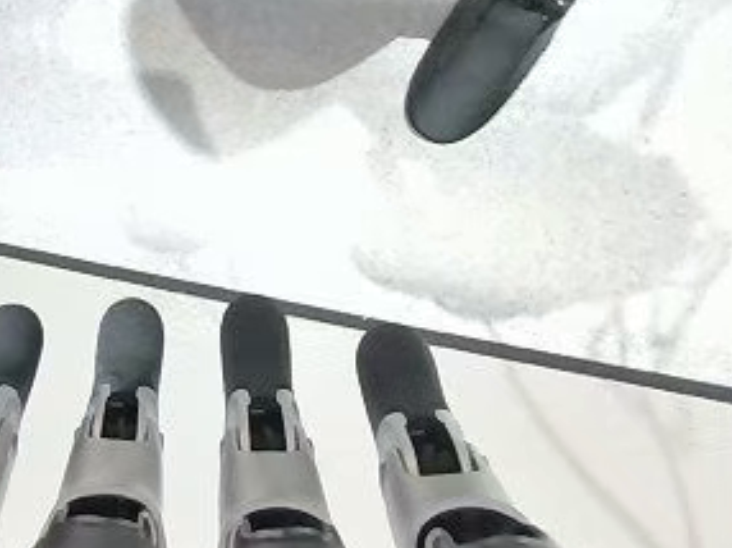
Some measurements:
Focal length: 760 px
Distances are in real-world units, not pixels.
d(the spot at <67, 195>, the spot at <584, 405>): 40.3 cm
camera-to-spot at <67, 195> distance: 60.1 cm
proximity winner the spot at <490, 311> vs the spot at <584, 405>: the spot at <584, 405>
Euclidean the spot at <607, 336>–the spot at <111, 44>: 42.8 cm
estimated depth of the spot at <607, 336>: 63.4 cm
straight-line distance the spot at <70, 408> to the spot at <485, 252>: 35.5 cm
